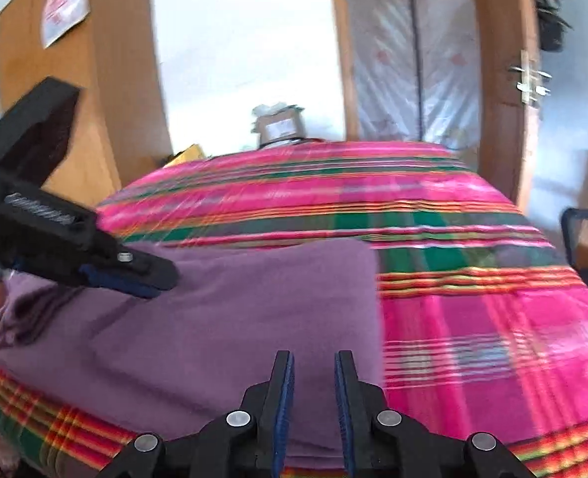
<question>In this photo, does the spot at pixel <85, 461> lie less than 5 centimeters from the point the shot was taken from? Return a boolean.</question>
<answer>false</answer>
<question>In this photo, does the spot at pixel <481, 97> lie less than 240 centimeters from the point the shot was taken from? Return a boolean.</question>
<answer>true</answer>
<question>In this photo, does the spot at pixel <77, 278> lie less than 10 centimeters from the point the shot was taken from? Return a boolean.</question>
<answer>false</answer>
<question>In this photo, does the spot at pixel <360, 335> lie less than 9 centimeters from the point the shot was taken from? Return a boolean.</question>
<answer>false</answer>
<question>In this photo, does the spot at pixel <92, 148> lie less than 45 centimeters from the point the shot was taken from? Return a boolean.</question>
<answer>false</answer>
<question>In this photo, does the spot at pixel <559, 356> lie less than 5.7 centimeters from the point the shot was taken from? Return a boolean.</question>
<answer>false</answer>
